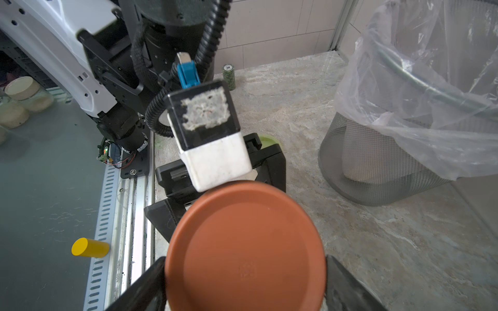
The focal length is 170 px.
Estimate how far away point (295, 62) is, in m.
0.692
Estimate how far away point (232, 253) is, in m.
0.086
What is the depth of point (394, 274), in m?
0.347
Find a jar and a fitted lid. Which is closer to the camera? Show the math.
Jar: pixel (37, 94), depth ≈ 57.9 cm
Fitted lid: pixel (246, 256), depth ≈ 8.6 cm
Compare the depths: 8.6 < 57.9
Closer: fitted lid
